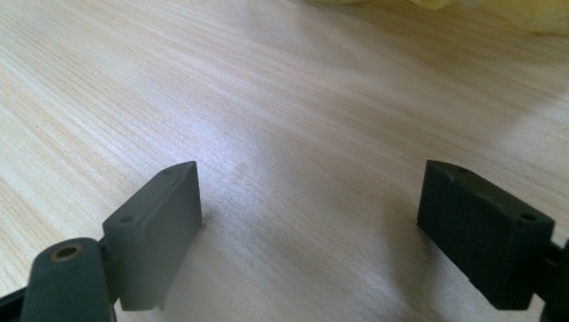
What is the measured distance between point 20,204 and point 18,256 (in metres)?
0.02

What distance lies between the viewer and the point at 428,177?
0.08 meters

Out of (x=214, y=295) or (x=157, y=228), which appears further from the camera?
(x=214, y=295)

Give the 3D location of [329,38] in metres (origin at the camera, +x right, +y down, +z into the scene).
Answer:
(0.024, -0.063, 0.151)

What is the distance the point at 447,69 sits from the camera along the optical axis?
0.14m

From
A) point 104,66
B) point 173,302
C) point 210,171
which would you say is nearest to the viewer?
point 173,302

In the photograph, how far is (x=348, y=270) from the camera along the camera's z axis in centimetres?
9.7

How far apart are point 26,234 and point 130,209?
0.232ft

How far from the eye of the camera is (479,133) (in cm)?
12.2

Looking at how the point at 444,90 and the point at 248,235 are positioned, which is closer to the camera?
the point at 248,235

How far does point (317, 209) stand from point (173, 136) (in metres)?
0.07

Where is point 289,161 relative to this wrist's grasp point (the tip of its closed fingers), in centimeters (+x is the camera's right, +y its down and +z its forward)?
(-0.7, -0.6, 0.4)

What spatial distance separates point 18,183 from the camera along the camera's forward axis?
11.1cm

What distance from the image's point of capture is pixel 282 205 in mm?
107

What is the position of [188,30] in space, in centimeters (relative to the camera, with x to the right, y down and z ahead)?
(-5.1, -6.9, 15.4)

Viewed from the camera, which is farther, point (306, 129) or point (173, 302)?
point (306, 129)

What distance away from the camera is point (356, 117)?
4.98 inches

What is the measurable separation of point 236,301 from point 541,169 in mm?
125

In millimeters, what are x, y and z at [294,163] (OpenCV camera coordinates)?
(4, 1, 116)

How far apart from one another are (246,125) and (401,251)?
77 millimetres

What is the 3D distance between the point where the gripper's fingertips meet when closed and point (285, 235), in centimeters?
2.4

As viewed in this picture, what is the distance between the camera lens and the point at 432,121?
4.93 inches

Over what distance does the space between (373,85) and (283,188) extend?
67 mm

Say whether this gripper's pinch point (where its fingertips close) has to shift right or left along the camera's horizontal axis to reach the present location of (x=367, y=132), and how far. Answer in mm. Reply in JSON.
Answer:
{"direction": "right", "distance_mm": 26}

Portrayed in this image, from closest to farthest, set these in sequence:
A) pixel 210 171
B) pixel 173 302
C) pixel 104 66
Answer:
1. pixel 173 302
2. pixel 210 171
3. pixel 104 66

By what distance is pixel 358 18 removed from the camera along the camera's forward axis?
0.521 ft

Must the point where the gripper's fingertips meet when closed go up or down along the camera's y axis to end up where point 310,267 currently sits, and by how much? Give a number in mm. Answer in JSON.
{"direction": "down", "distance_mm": 29}
